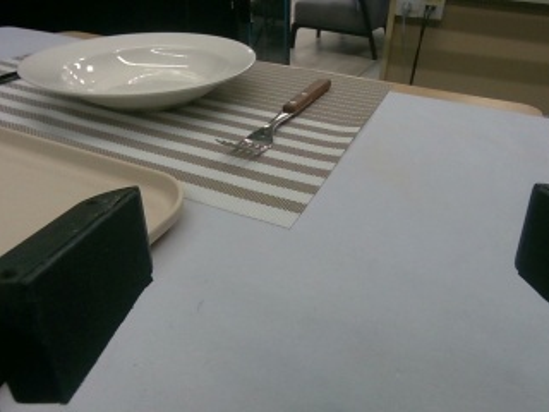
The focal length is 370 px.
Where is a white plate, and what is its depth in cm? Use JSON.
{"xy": [151, 71], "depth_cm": 41.6}
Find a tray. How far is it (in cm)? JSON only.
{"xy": [18, 175], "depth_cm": 24.3}
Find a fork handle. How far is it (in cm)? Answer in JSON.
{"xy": [297, 103], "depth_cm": 35.0}
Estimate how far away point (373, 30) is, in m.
3.09
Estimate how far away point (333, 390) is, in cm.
13.8
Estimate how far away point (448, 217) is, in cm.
23.0
